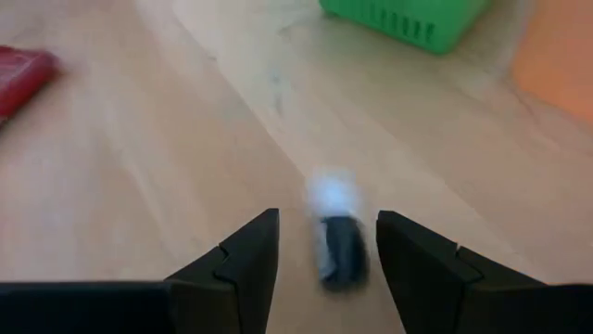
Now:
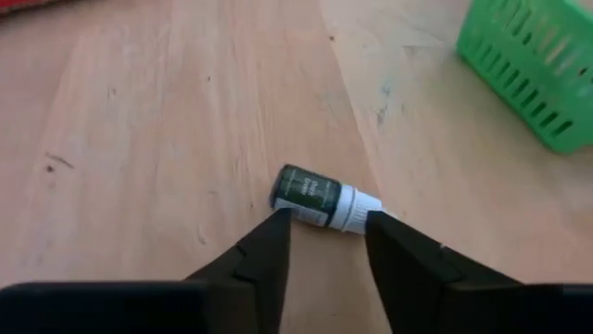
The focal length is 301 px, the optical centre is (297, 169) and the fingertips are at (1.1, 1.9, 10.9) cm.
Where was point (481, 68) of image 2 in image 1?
[348, 14]
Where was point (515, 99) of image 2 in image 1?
[386, 26]
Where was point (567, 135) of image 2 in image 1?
[437, 36]
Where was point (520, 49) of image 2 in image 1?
out of view
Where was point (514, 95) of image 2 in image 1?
[383, 23]
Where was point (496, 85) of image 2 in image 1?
[366, 22]
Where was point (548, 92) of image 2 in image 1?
[402, 8]
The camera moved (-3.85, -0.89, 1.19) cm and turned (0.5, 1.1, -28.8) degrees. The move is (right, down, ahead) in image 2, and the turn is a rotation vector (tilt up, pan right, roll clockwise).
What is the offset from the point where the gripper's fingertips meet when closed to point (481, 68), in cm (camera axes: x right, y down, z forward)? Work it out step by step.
In image 1: (348, 14)
Lens distortion: small
With the camera's turn undone = (348, 14) rotated by (-0.5, -1.1, 28.8) degrees = (409, 60)
Shift in x = 409 - 481 = -72 px
Pixels from centre = 409 - 297 = 112 px
Depth = (focal length × move right - pixels from centre × move ahead) / shift = (301 × (-3.85) - 112 × 1.19) / (-72) = (-1158.85 - 133.28) / (-72) = -1292.13 / (-72) = 17.9 cm
Right of the camera = (x - centre x) × depth / focal length = (481 - 297) × 17.9 / 301 = 10.9 cm
Down from the camera = (y - centre y) × depth / focal length = (68 - 169) × 17.9 / 301 = -6.0 cm
Offset = (right, down, depth) - fingertips = (10.9, -6.0, 17.9) - (1.1, 1.9, 10.9) = (9.8, -7.9, 7.0) cm
Is that point where the fingertips would close? no
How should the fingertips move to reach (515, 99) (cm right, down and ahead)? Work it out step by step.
In image 1: (386, 26)
Lens distortion: small
With the camera's turn undone = (386, 26) rotated by (-0.5, -1.1, 28.8) degrees = (436, 89)
Shift in x = 436 - 515 = -79 px
Pixels from centre = 436 - 297 = 139 px
Depth = (focal length × move right - pixels from centre × move ahead) / shift = (301 × (-3.85) - 139 × 1.19) / (-79) = (-1158.85 - 165.41) / (-79) = -1324.26 / (-79) = 16.8 cm
Right of the camera = (x - centre x) × depth / focal length = (515 - 297) × 16.8 / 301 = 12.2 cm
Down from the camera = (y - centre y) × depth / focal length = (99 - 169) × 16.8 / 301 = -3.9 cm
Offset = (right, down, depth) - fingertips = (12.2, -3.9, 16.8) - (1.1, 1.9, 10.9) = (11.1, -5.8, 5.9) cm
Is that point where the fingertips would close? no
